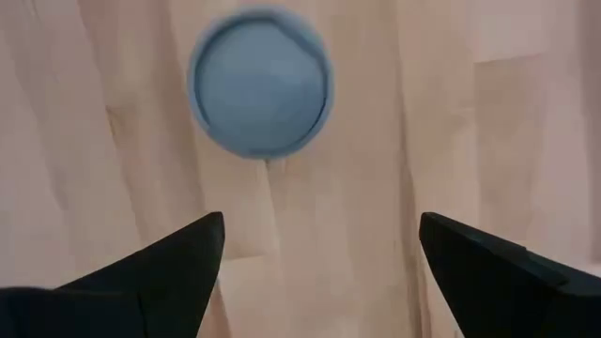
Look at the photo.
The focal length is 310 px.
Q: Tell me whether the jaws would still fall short of the silvery-blue recessed lid once pushed 80 mm along their axis. Reply YES or NO.
A: NO
Q: pointing line of jaws within 30 mm of the silvery-blue recessed lid
Reply YES or NO.
A: NO
